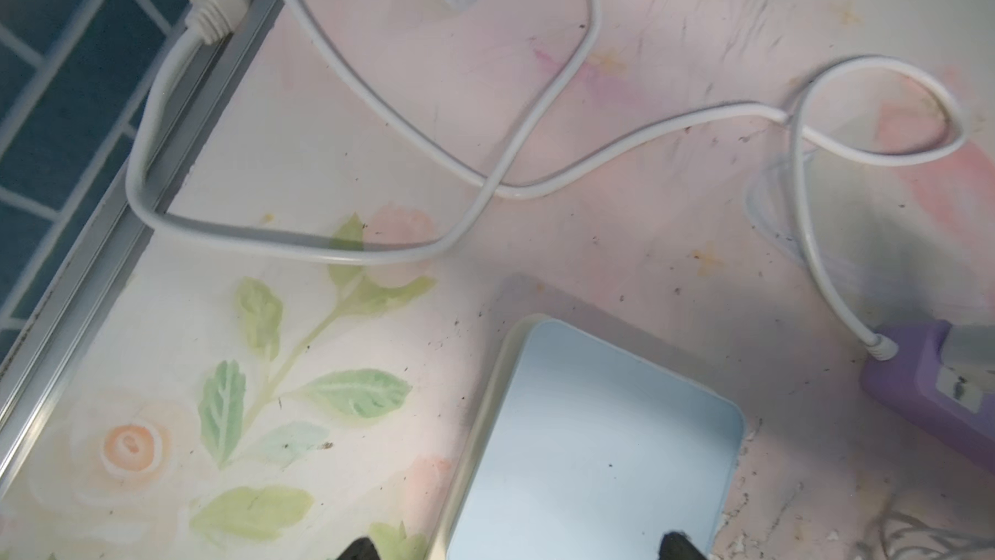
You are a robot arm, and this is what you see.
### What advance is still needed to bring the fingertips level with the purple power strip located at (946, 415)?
about 11.5 centimetres

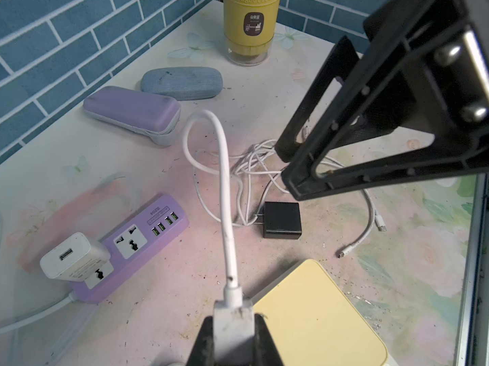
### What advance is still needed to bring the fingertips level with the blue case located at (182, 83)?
about 41.1 centimetres

